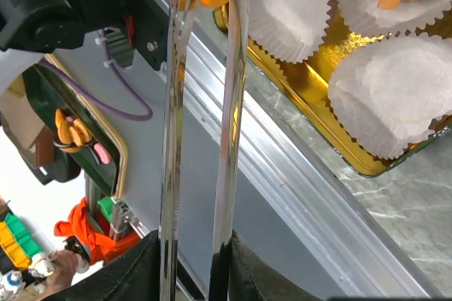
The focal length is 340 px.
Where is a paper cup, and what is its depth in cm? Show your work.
Pixel: (418, 89)
Edges: (373, 42), (430, 133)
Span in pixels = √((430 − 373)² + (133 − 42)²) = 107 px
Actual span ≈ 6.7 cm
Distance from the camera = focal length × actual span ÷ span in pixels = 340 × 6.7 ÷ 107 = 21.3 cm
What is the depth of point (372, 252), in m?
0.323
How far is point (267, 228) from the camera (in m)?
0.427
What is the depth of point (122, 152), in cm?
60.9
